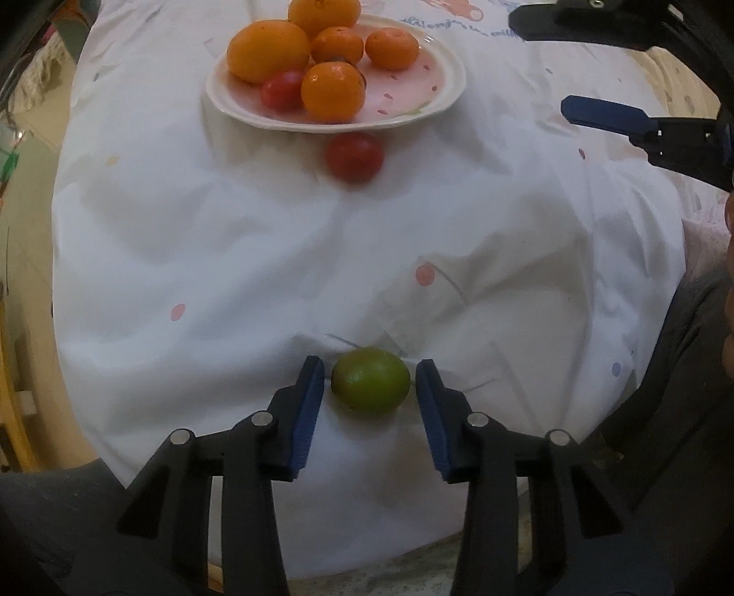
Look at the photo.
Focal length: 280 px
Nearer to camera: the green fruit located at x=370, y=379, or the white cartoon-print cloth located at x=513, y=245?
The green fruit sits closer.
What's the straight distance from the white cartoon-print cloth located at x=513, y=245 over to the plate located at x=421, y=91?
138 mm or so.
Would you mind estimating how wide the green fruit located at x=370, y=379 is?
That'd be about 32 mm.
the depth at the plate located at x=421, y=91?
I'd say 175 mm.
